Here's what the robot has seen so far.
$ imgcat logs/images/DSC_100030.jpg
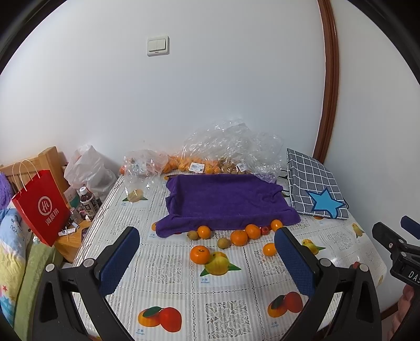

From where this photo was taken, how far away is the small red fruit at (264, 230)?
Its depth is about 38.9 cm.
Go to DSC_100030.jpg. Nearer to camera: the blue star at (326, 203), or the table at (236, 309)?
Looks like the table.
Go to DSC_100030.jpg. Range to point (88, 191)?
It's about 48.2 cm away.
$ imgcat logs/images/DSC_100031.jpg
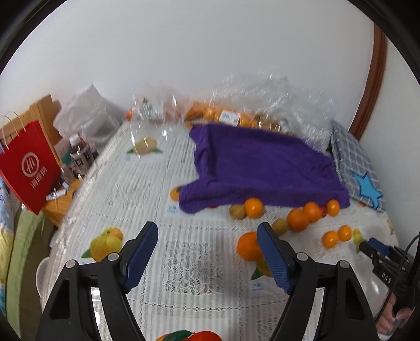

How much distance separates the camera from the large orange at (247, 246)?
18.8 cm or so.
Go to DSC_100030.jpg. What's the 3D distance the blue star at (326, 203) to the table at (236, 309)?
Just about 45.6 cm.
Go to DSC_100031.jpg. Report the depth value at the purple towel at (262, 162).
About 35.1 cm from the camera.
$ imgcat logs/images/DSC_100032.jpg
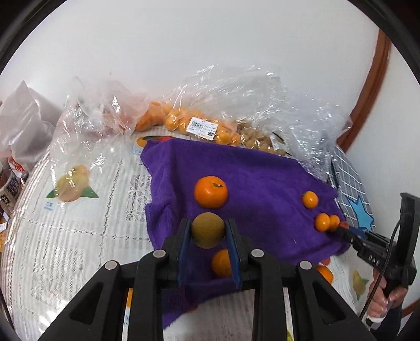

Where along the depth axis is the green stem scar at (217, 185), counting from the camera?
It's about 19.4 cm away.
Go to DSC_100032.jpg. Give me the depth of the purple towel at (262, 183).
The purple towel at (262, 183) sits about 27.9 cm away.
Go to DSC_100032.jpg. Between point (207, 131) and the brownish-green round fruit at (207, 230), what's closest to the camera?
Pretty sure it's the brownish-green round fruit at (207, 230).
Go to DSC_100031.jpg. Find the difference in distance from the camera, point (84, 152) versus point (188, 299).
I'd say 18.2 cm.
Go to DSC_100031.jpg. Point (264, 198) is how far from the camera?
Its depth is about 26.3 cm.
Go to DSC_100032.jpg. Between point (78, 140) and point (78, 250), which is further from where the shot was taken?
Farther: point (78, 140)
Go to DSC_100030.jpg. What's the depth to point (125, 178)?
I'd say 49.6 cm.
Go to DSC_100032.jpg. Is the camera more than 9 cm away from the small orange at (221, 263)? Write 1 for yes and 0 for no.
1
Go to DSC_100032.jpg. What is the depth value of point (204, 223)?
Around 11.2 cm.
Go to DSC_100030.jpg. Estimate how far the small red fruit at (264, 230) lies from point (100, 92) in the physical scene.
Close to 83.0 cm.
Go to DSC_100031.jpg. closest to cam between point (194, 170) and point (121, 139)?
point (194, 170)
